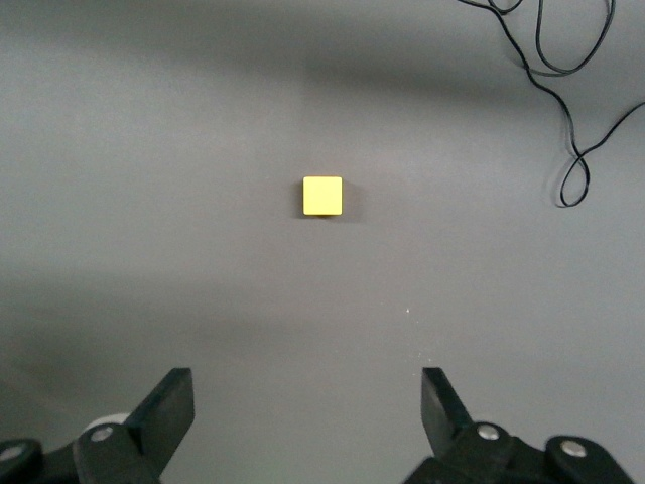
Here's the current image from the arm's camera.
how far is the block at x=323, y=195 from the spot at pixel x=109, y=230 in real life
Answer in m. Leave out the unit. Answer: 0.327
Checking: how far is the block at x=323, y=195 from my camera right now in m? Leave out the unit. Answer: 0.521
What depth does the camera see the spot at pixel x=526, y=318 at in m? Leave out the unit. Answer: 0.591
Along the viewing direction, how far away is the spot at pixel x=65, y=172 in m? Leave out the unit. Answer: 0.567
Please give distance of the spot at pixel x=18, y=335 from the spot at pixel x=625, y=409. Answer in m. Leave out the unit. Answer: 0.960
